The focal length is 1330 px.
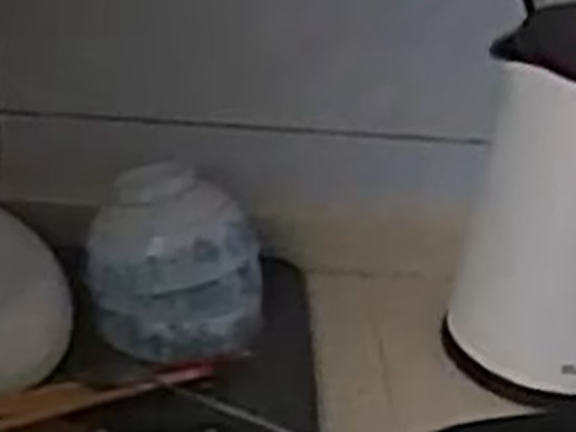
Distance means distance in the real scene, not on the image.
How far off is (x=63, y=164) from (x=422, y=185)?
273 mm

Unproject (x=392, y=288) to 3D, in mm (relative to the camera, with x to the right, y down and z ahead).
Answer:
(78, 55, 1017)

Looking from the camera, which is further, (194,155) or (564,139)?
(194,155)

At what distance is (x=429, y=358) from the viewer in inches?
40.29

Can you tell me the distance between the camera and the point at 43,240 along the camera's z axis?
93.4 cm

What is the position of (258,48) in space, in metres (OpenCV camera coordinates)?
(-0.025, -0.140, 1.129)

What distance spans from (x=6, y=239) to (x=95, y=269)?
0.213 feet

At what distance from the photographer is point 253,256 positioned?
918mm

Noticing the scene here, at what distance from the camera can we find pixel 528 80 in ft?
2.715

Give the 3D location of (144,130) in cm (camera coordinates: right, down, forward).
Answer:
(-11.0, -6.5, 101.6)

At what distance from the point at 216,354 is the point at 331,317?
0.431 ft

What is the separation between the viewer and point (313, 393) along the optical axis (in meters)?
1.009

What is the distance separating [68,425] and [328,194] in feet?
0.942

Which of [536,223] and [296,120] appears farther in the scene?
[296,120]

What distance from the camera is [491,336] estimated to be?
2.934 feet

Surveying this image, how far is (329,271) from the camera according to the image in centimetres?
101.2

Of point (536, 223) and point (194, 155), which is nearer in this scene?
point (536, 223)

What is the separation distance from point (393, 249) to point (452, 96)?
12.1cm

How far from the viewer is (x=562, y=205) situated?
0.833m

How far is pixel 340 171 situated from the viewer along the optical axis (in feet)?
3.256

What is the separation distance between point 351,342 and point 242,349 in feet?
0.396
